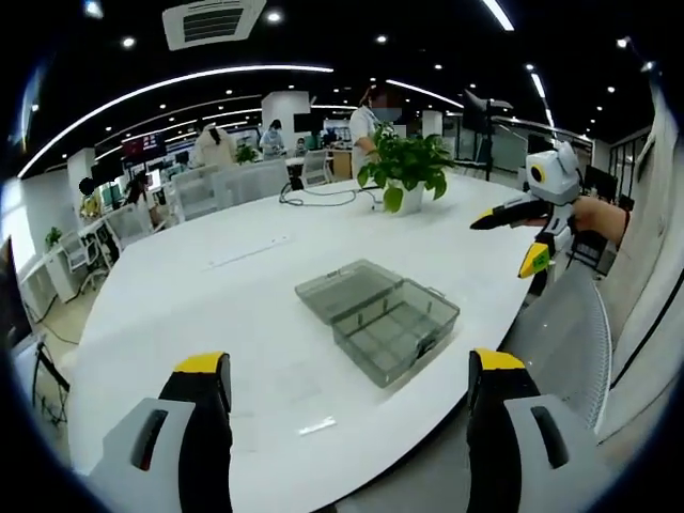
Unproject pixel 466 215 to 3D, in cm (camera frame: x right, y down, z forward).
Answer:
(47.7, -16.1, 80.4)

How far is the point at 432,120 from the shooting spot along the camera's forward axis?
188.93 inches

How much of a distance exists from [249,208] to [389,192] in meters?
0.65

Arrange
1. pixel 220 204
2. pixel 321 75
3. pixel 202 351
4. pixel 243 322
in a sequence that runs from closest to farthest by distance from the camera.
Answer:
1. pixel 202 351
2. pixel 243 322
3. pixel 220 204
4. pixel 321 75

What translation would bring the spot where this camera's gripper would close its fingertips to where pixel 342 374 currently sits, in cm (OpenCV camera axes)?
(-1.0, 10.1, 15.6)

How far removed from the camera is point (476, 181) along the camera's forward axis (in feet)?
5.02

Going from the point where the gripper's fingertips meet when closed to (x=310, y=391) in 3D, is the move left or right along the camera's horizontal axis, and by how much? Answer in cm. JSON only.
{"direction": "left", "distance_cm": 5.1}

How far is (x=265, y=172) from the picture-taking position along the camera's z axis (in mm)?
1156

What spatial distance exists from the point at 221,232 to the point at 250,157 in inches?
107.11

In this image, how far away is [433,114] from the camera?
473.7 cm

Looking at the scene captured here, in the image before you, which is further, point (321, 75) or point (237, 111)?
point (237, 111)

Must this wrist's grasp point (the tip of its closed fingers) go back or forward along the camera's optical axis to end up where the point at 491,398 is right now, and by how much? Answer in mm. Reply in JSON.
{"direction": "back", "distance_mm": 56}

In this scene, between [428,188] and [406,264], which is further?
[428,188]

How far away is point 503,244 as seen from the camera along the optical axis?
1.894 feet

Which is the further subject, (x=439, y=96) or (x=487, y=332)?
(x=439, y=96)

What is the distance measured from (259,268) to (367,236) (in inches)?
12.24

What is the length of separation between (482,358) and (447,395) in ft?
0.66

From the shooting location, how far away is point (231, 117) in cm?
466.2

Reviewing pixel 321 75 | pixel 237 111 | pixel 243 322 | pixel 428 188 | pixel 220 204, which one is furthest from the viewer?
pixel 237 111

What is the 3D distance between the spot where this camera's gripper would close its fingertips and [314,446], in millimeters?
171

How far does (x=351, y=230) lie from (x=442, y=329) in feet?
1.53

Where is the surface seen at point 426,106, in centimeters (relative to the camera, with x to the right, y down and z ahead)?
(207.6, -389.8, 468.1)

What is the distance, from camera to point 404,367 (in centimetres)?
25.0

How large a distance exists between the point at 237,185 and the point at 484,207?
4.117 ft

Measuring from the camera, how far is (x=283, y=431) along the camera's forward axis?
0.643 ft

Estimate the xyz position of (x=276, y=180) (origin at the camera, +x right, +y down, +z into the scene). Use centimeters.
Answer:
(-41.0, -43.5, 120.3)

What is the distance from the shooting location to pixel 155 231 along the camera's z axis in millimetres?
1392
